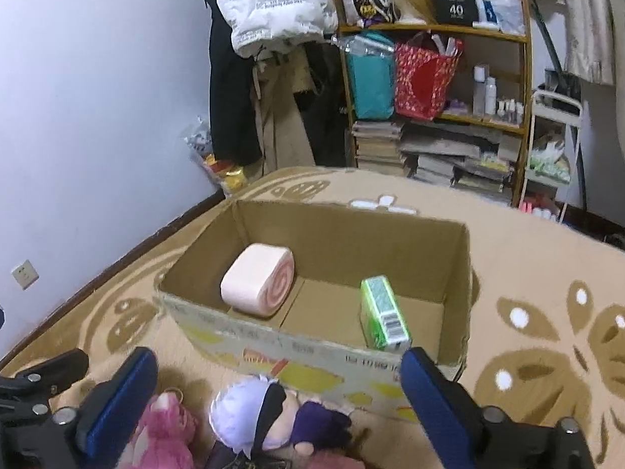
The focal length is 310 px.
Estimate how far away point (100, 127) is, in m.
0.94
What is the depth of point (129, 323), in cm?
39.1
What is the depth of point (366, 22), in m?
0.81
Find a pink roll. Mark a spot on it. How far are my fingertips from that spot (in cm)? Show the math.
Where the fingertips would meet: pixel (282, 348), depth ≈ 12.9 cm
Pink roll: pixel (258, 279), depth ≈ 31.1 cm
Forward = object depth - fingertip depth = 31.1 - 12.9 = 18.2 cm
Right of the fingertips ≈ -2.3 cm
Down from the fingertips ≈ -2.0 cm
Total distance = sqrt(forward^2 + right^2 + down^2) = sqrt(18.2^2 + (-2.3)^2 + (-2.0)^2) = 18.5 cm
